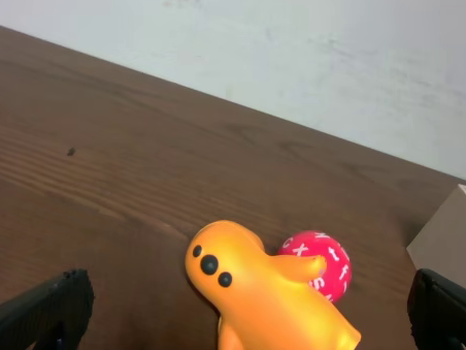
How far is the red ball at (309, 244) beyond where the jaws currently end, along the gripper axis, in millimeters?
149
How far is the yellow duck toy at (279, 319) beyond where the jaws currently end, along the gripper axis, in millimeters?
81
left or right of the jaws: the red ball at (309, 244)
right
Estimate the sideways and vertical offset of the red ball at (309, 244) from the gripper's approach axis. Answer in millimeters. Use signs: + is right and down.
+54, +103
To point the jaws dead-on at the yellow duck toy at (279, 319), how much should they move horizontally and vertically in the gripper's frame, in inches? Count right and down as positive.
+0.9, +4.3
